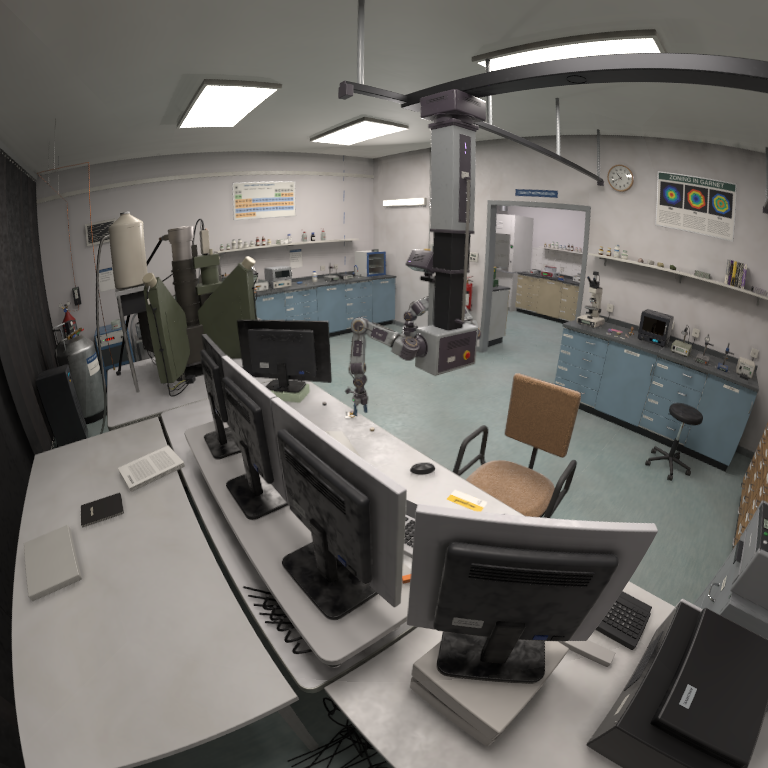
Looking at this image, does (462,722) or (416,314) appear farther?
(416,314)

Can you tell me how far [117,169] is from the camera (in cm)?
354.2

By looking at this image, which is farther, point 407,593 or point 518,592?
point 407,593

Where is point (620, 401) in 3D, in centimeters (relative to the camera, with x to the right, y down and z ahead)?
(232.6, 17.2, 323.7)

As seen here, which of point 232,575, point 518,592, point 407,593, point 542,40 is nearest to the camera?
point 518,592

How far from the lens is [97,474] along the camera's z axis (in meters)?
1.465

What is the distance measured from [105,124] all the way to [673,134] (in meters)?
5.290

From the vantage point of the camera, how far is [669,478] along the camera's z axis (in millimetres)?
2479

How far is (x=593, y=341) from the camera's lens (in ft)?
10.952

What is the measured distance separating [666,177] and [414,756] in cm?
452.1

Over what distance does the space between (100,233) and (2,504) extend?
146.98 inches

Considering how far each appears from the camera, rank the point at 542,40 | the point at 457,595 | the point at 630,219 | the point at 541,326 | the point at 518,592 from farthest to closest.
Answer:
1. the point at 541,326
2. the point at 630,219
3. the point at 542,40
4. the point at 457,595
5. the point at 518,592

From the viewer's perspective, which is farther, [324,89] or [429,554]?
[324,89]

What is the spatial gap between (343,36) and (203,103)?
147.7cm

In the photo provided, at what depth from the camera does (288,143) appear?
4416 millimetres

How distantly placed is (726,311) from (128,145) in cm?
656.6

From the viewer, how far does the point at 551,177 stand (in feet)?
12.119

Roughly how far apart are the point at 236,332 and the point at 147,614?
1964 millimetres

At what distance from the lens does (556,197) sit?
3.738m

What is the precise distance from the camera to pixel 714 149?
7.014 feet

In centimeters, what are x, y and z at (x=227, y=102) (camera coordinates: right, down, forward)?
(-132.1, -237.6, 239.8)

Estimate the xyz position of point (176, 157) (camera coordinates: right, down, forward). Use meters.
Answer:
(-2.827, -3.085, 3.994)

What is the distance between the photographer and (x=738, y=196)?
2.130 meters
